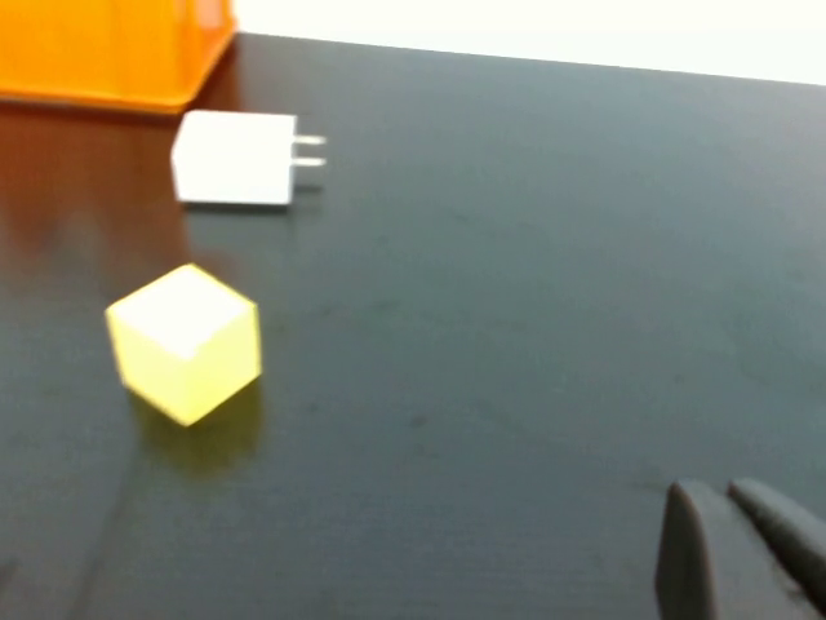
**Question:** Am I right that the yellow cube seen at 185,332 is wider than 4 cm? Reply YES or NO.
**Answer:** YES

